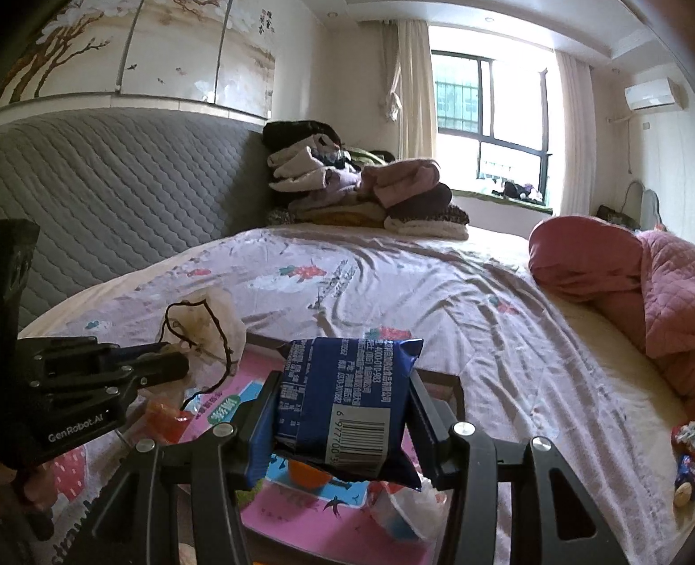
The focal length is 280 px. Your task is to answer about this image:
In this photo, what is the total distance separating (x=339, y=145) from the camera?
139.4 centimetres

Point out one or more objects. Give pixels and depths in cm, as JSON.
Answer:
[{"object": "blue snack packet", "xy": [347, 395], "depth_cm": 9.6}, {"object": "tray", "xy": [303, 512], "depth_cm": 15.2}]

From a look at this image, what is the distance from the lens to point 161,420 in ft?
0.606

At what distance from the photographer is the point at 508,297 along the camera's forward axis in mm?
536

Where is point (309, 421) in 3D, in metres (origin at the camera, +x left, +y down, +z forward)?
(0.014, 0.050, 0.089)

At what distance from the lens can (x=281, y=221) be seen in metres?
1.308

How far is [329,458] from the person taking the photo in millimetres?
82

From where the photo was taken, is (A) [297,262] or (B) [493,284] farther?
(A) [297,262]

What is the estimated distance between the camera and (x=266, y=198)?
1.345m

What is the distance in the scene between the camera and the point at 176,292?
51.4 centimetres

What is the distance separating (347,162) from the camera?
1.456 meters

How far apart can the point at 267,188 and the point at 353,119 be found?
1.725m

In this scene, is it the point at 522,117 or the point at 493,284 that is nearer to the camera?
the point at 493,284

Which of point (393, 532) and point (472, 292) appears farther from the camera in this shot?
point (472, 292)

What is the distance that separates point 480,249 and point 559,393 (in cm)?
78.0

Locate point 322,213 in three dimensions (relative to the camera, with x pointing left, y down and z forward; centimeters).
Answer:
(11.9, -33.4, 129.2)

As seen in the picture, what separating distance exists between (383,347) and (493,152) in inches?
143.55

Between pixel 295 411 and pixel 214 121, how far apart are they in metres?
1.330
